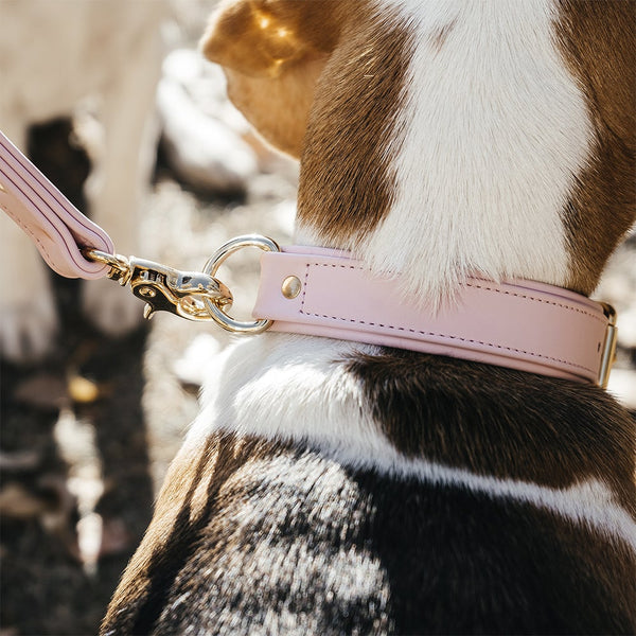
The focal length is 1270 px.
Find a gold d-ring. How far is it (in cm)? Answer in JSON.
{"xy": [212, 272], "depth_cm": 44.8}
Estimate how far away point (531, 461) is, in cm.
38.5
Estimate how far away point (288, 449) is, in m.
0.390
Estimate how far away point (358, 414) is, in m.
0.388
